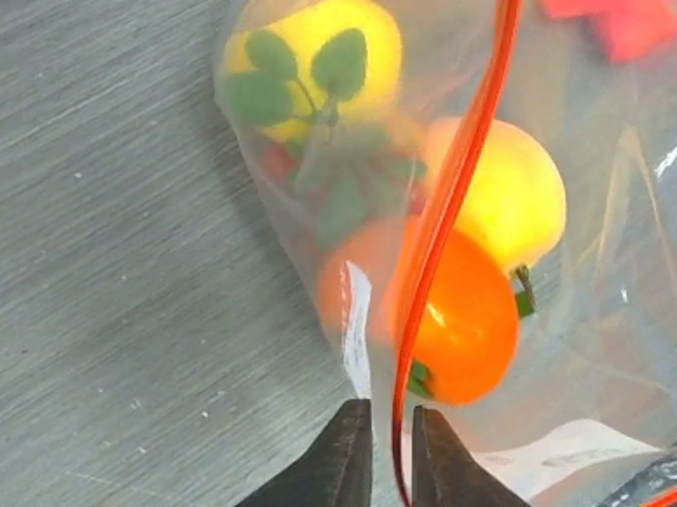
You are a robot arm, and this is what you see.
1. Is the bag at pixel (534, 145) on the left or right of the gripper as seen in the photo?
Should be right.
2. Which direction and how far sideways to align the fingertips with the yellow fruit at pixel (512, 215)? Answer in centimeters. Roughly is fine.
5 centimeters to the right, roughly.
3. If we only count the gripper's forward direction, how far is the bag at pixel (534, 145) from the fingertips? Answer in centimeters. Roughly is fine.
It's 18 centimeters.
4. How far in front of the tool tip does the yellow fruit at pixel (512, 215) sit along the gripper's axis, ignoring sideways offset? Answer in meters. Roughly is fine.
Still 0.15 meters.
